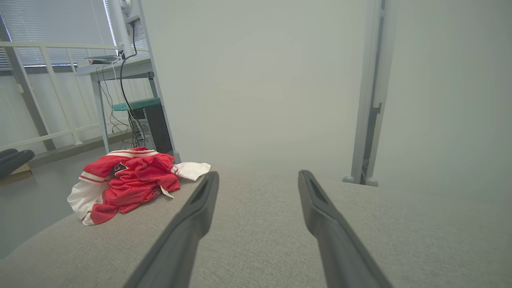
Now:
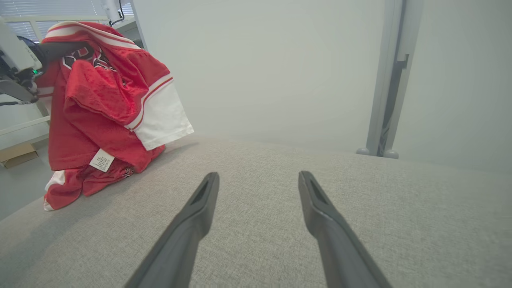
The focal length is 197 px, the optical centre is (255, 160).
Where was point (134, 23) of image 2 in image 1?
[148, 60]
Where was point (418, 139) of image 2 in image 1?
[393, 169]
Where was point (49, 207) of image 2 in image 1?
[90, 222]
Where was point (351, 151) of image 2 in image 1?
[338, 179]
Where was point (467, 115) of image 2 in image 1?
[429, 151]
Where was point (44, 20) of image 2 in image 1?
[52, 46]
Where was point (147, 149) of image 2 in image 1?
[173, 174]
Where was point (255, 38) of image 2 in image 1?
[257, 82]
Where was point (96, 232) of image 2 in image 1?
[142, 241]
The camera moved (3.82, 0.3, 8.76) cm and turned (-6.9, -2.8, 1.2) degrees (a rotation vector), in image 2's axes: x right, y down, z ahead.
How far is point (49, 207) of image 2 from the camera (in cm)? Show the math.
In image 1: (90, 222)
Lens distortion: too large to triangulate
Depth ≈ 29.9 cm
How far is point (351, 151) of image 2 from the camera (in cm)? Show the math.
In image 1: (338, 179)
Lens distortion: small
With the camera's turn undone = (338, 179) rotated by (6.9, 2.8, -1.2) degrees = (349, 153)
Shift in x = 349 - 351 = -2 px, too small to triangulate
Depth ≈ 63.0 cm
